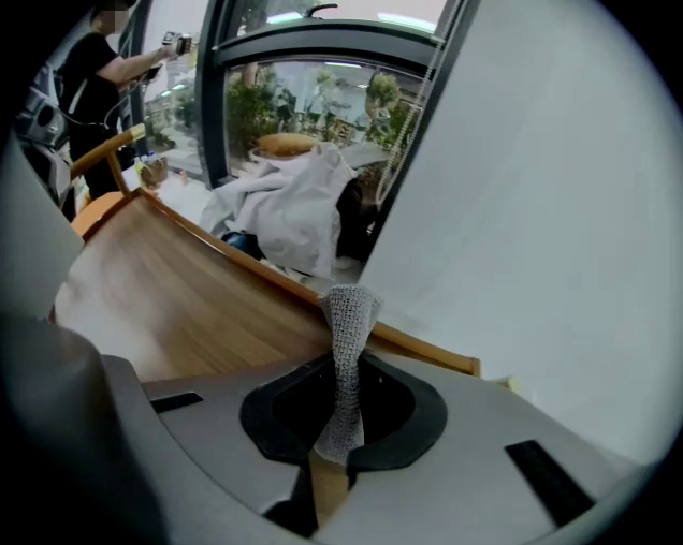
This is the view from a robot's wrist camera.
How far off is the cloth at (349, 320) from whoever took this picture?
Roughly 9.2 centimetres
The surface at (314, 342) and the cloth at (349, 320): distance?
Roughly 5.3 centimetres
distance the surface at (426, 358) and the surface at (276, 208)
Roughly 34.0 centimetres
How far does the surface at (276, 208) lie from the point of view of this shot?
Roughly 30.2 centimetres
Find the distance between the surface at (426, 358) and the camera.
Roughly 12.3 centimetres
